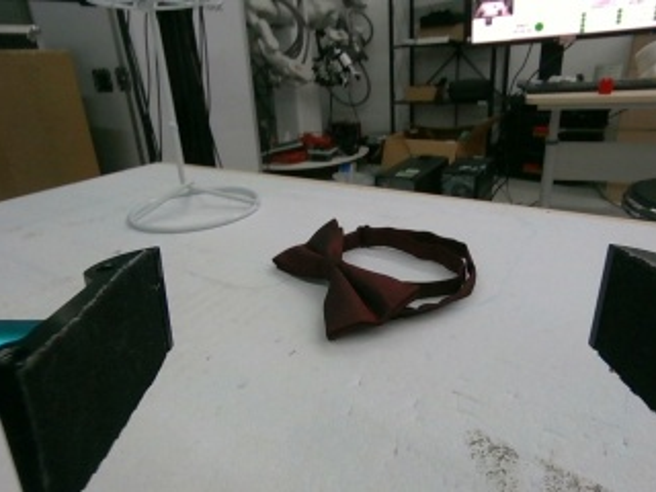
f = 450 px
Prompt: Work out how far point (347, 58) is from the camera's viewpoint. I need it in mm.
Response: 3058

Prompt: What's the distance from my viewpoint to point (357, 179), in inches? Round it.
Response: 117

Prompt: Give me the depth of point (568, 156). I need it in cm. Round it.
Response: 167

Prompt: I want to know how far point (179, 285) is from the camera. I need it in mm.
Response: 314

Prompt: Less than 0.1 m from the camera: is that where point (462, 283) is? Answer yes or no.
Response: no

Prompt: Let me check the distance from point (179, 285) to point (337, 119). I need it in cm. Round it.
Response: 355

